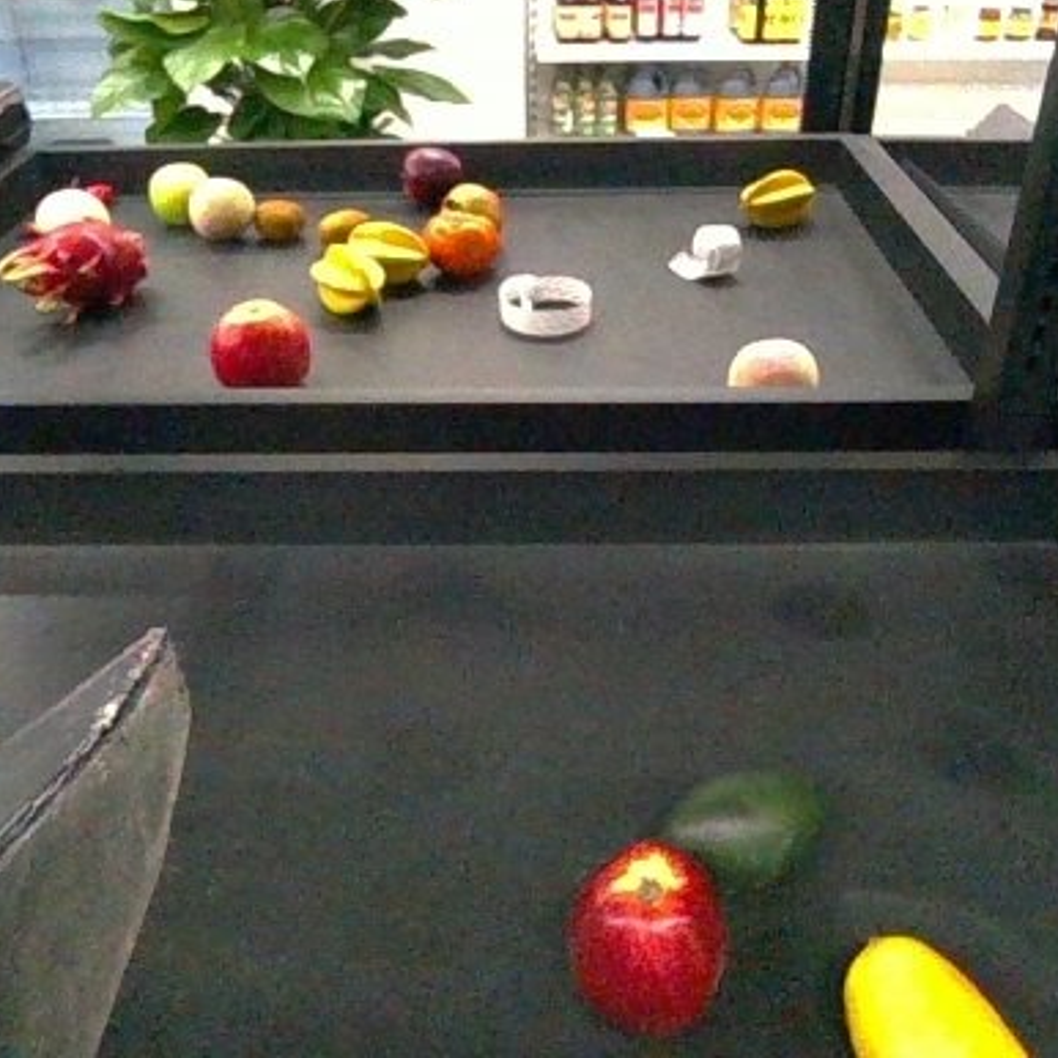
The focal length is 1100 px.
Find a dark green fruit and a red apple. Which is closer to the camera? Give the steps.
Dark green fruit: pixel (744, 826), depth ≈ 57.4 cm
Red apple: pixel (648, 936), depth ≈ 50.2 cm
Compare the depths: 50.2 < 57.4
Closer: red apple
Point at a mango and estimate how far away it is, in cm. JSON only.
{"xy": [927, 1007], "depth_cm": 48.9}
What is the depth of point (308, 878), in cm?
60.7
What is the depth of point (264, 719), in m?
0.71
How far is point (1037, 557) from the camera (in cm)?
82.8
